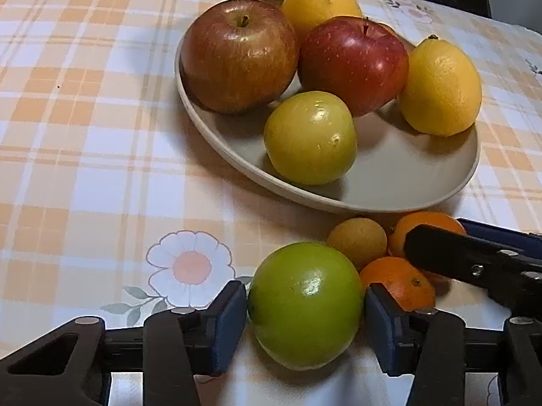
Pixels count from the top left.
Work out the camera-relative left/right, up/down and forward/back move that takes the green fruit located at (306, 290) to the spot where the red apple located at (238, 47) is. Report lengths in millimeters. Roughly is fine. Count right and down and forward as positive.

-33, -103, +68

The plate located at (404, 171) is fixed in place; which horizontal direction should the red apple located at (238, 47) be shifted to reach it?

right

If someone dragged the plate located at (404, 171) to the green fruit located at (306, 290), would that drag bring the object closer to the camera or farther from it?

closer

